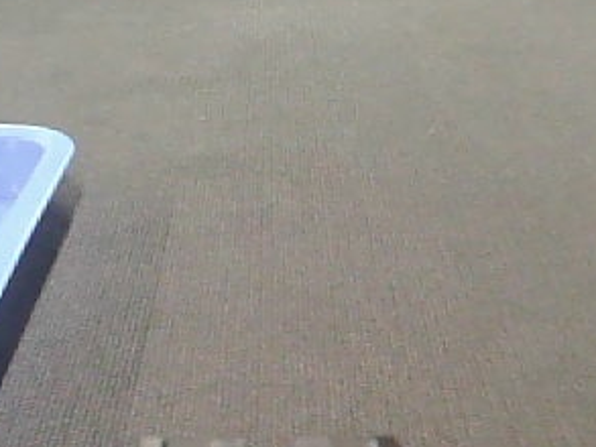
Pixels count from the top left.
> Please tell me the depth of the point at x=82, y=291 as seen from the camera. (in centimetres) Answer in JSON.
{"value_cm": 41.9}
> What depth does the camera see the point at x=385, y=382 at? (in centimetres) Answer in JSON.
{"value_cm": 36.1}
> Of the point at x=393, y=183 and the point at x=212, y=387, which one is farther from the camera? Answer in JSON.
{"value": "point at x=393, y=183"}
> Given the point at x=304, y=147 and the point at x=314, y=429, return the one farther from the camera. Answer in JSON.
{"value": "point at x=304, y=147"}
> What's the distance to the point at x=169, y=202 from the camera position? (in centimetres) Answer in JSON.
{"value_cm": 49.5}
